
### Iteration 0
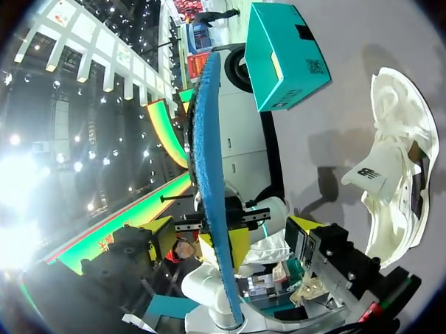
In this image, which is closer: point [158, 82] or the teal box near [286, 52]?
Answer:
the teal box near [286, 52]
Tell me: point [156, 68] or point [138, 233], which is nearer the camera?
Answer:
point [138, 233]
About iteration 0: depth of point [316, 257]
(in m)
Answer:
0.06 m

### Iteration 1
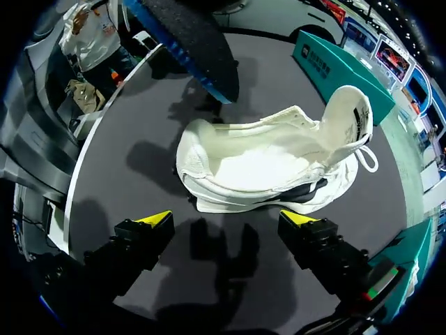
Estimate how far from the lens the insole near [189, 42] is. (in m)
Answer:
0.04 m
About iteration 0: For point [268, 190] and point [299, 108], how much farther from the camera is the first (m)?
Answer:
2.09 m
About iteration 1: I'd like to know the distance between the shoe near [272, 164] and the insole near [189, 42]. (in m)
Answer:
0.19 m
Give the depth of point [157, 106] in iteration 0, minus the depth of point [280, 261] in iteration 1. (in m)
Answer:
5.60 m
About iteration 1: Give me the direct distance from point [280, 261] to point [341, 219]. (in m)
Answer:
0.14 m
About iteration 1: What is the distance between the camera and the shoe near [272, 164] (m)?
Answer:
0.21 m
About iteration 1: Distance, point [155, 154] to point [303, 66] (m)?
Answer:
0.57 m
